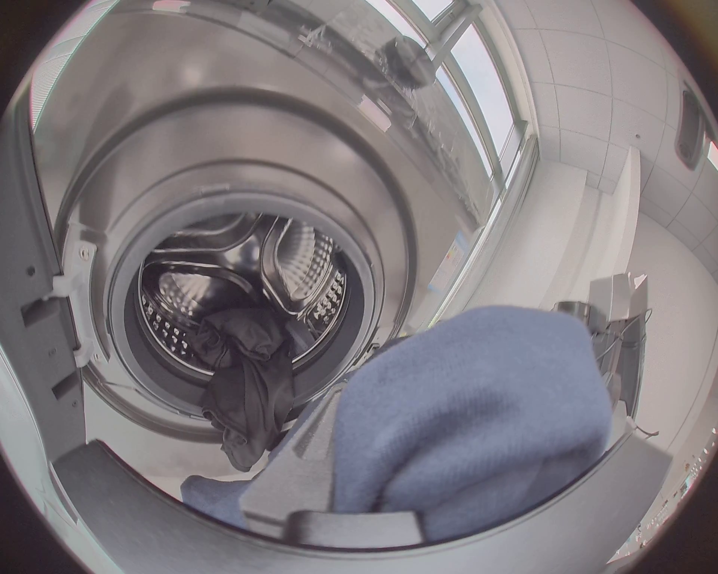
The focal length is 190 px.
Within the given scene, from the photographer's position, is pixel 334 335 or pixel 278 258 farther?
pixel 278 258

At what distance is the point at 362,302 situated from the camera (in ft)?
0.841

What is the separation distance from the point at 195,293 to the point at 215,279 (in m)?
0.064

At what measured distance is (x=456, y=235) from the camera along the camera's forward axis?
0.291m

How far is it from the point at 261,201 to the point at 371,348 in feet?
0.894

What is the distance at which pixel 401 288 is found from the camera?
28.5 cm

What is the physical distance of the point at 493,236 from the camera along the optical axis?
1792 millimetres

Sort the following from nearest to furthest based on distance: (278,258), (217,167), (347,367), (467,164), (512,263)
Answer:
(217,167), (467,164), (347,367), (278,258), (512,263)

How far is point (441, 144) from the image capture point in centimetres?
17.9

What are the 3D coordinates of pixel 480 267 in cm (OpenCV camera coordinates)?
(132.2, -20.7, 187.7)

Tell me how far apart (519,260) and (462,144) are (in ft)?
7.169

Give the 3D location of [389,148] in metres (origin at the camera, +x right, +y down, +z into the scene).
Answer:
(0.030, -0.131, 0.160)

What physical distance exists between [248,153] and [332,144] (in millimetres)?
69

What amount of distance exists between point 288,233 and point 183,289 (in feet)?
0.936

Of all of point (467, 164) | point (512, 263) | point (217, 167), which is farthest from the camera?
point (512, 263)

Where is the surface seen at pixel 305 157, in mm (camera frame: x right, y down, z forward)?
(-43, -105, 137)

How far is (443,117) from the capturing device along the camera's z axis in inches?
6.55

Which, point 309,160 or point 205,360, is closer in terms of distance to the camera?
point 309,160

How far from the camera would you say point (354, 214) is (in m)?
0.188

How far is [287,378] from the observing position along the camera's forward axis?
30.2 cm

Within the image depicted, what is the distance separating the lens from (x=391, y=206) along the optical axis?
202 millimetres

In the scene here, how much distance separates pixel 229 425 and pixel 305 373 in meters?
0.151
